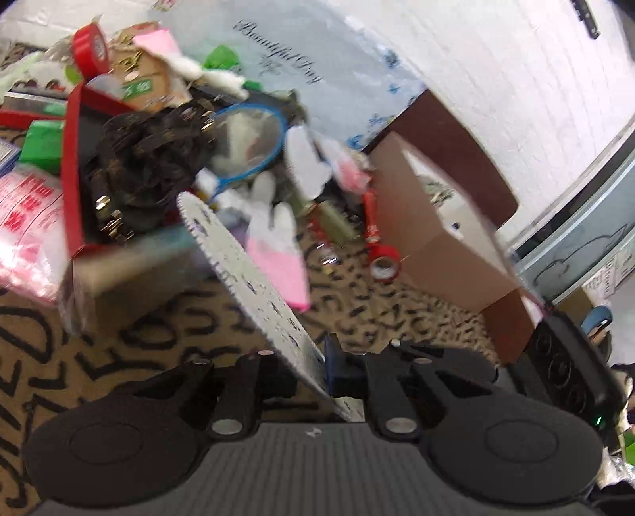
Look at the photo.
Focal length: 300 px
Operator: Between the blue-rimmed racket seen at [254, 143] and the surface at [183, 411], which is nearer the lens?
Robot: The surface at [183, 411]
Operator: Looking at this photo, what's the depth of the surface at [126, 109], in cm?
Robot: About 17.2 cm
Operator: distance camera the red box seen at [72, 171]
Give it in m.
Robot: About 0.124 m
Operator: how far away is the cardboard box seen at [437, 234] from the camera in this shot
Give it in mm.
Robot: About 349 mm
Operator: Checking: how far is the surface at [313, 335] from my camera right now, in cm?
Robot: About 25.8 cm
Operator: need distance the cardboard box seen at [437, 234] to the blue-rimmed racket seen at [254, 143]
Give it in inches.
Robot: About 9.6 in
